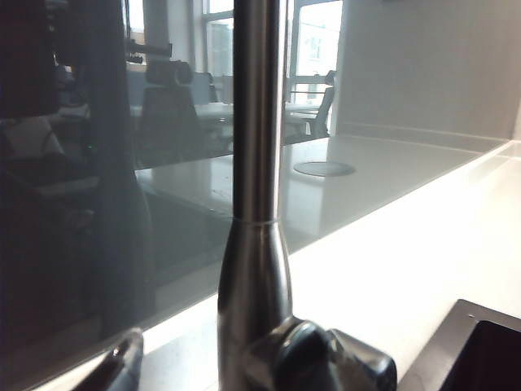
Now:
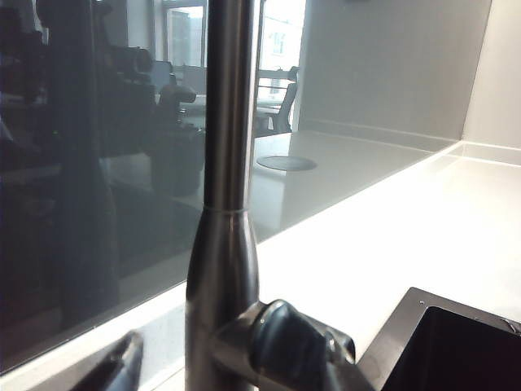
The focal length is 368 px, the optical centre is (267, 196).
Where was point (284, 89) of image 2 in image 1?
[321, 93]
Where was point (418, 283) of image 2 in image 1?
[466, 295]
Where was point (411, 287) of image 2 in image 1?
[459, 300]
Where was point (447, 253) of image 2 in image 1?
[498, 263]
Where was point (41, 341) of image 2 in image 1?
[83, 349]
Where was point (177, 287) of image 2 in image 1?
[214, 295]
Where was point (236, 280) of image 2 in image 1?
[271, 294]
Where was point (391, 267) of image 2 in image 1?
[436, 277]
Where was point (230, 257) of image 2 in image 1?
[265, 271]
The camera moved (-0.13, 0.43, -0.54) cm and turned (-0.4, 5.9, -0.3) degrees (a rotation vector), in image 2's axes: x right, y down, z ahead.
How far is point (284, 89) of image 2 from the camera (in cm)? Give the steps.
Same point in image 1: (321, 93)
Lens distortion: small
Corrected for the turn = (321, 93) rotated by (0.4, -5.9, 0.3) degrees = (283, 91)
Parallax in y = 91 - 89 = 2 px, too small to triangulate
Depth by eye: about 34.7 cm
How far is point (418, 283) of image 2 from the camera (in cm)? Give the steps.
Same point in image 1: (466, 295)
Lens distortion: small
Corrected for the turn = (466, 295) rotated by (0.4, -5.9, 0.3) degrees = (419, 288)
Parallax in y = 288 - 283 = 5 px, too small to triangulate
Depth by eye: about 41.2 cm
